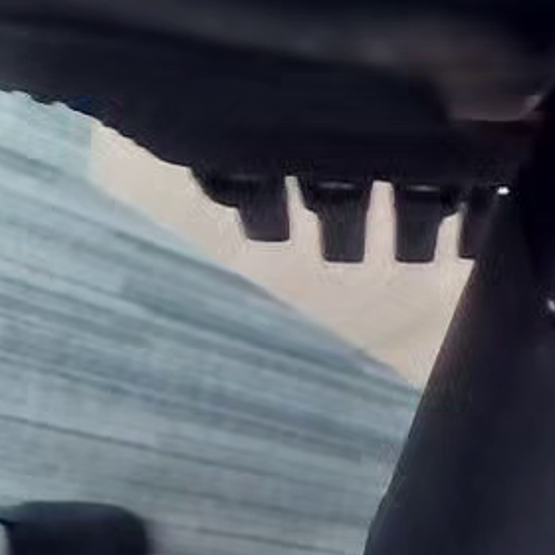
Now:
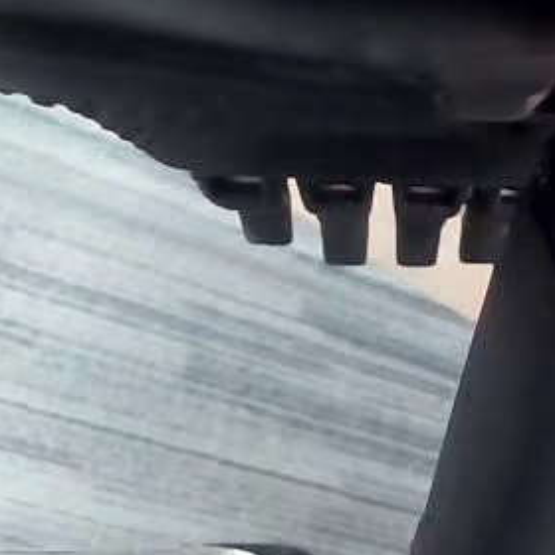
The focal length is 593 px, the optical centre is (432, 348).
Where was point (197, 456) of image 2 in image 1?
[13, 421]
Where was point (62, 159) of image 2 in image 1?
out of view
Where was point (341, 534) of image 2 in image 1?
[158, 486]
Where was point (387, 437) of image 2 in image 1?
[205, 402]
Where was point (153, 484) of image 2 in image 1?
out of view
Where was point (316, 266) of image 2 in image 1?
[138, 244]
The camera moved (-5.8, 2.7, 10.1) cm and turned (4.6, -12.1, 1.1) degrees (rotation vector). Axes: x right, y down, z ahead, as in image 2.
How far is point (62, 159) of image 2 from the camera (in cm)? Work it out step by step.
In image 1: out of view, so can't triangulate
Depth by eye ≈ 50.9 cm
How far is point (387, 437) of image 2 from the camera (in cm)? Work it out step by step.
In image 1: (205, 402)
Lens distortion: small
Corrected for the turn = (205, 402) rotated by (-4.6, 12.1, -1.1) degrees = (340, 449)
Parallax in x = 340 - 387 = -47 px
Pixels from centre = 340 - 432 = -92 px
Depth = (focal length × move right - pixels from centre × move ahead) / parallax = (593 × (-5.8) - (-92) × 10.1) / (-47) = (-3439.4 - (-929.2)) / (-47) = -2510.2 / (-47) = 53.4 cm
